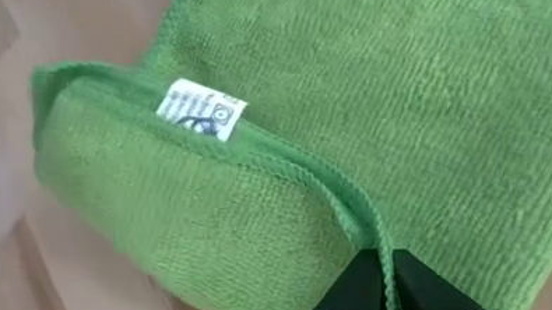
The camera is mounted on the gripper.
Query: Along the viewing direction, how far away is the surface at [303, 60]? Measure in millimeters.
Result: roughly 145mm
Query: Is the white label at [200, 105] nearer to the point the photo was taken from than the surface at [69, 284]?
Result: yes
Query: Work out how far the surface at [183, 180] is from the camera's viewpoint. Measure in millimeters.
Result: roughly 149mm
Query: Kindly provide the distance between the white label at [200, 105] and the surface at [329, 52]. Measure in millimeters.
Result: roughly 45mm
